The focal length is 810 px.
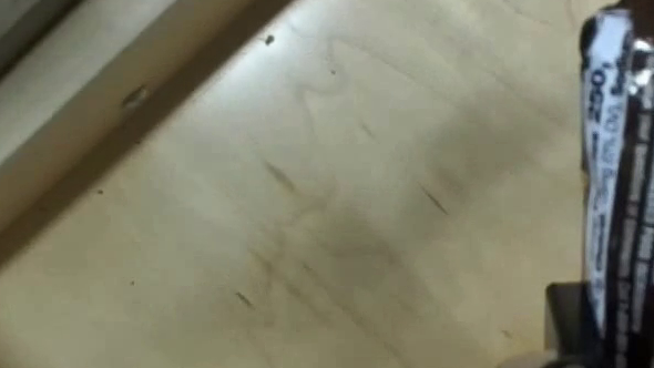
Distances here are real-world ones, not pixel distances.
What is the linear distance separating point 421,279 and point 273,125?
0.071 m

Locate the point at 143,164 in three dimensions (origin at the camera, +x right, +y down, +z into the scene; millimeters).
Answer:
(-58, -6, 279)

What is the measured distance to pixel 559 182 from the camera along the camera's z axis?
26.0 centimetres

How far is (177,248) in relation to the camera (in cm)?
28.5

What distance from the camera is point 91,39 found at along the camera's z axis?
176 mm

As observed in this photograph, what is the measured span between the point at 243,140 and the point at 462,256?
8.2 centimetres

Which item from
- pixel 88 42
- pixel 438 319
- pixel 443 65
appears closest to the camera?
pixel 88 42

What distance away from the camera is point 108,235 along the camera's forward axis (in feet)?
0.942

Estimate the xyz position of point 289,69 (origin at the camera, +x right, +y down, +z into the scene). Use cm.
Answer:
(-1.1, -3.6, 26.4)

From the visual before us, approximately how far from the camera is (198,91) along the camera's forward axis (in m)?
0.270

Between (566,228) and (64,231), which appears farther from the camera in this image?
(64,231)

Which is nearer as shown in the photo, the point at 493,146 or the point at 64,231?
the point at 493,146

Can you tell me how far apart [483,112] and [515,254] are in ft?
0.164

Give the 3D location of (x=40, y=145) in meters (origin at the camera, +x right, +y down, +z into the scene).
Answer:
(-0.064, -0.008, 0.202)

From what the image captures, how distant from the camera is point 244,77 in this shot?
267mm

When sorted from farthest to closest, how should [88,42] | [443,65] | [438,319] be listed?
1. [438,319]
2. [443,65]
3. [88,42]

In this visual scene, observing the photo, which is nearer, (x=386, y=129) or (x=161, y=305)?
(x=386, y=129)

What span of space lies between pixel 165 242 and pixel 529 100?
130mm

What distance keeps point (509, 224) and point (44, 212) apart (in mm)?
154

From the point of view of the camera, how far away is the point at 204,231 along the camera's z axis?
0.924 feet

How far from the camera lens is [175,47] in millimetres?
223

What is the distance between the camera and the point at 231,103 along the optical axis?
26.9 cm

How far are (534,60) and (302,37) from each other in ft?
0.239
